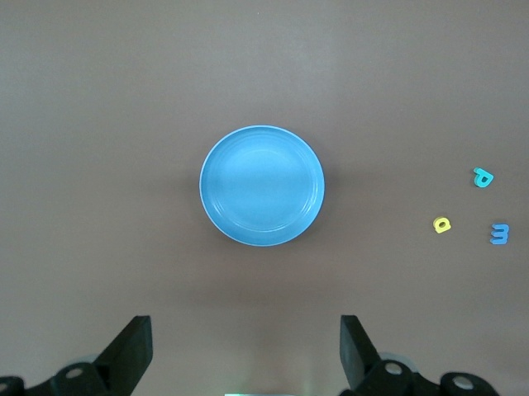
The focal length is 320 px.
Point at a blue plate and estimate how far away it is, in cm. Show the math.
Location: (261, 175)
Opposite edges: (200, 186), (323, 186)
Apparent size = 323 − 200 = 123 px
Actual size ≈ 19.4 cm
Depth = focal length × actual size / apparent size = 320 × 19.4 / 123 = 50.5 cm
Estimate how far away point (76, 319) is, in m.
0.603
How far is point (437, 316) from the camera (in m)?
0.590
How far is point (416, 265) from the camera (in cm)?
56.3
